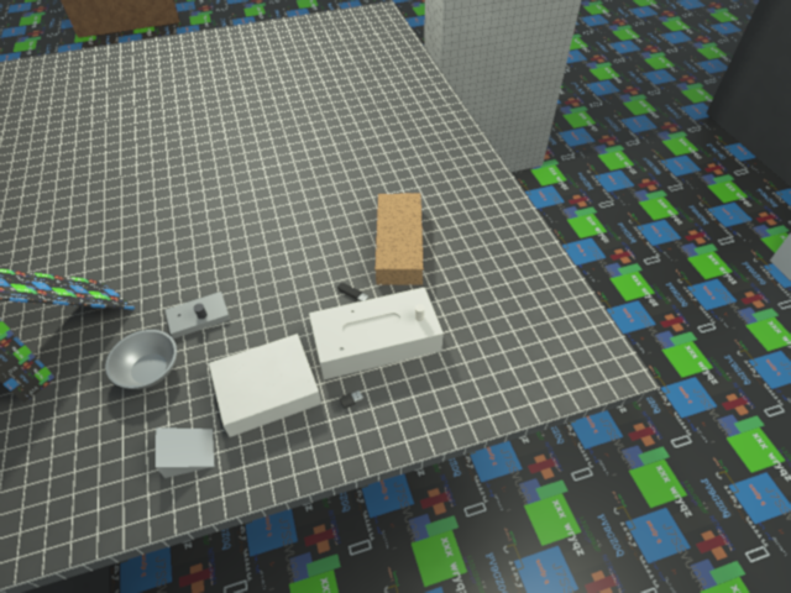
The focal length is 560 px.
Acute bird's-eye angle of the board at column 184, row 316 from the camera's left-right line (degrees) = 24
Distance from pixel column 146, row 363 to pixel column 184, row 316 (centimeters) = 8.8
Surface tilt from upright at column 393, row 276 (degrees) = 0
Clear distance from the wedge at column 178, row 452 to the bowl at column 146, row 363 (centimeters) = 7.2
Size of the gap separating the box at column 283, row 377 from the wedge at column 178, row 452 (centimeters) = 2.0
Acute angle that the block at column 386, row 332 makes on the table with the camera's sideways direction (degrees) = 15
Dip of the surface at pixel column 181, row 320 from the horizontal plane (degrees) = 1
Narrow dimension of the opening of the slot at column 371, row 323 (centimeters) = 2.1
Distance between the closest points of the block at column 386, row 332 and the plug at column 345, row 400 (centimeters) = 3.4
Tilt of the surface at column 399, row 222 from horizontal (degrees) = 0
